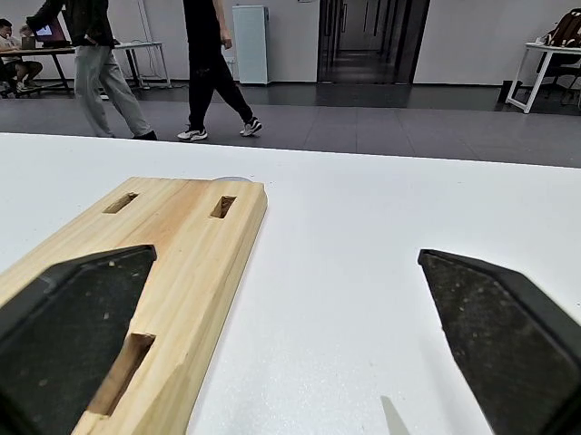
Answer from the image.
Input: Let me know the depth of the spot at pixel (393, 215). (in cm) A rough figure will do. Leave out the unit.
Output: 27
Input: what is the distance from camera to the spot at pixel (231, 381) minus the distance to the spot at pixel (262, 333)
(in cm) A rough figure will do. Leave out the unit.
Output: -2
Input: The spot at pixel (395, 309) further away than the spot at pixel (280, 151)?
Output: no
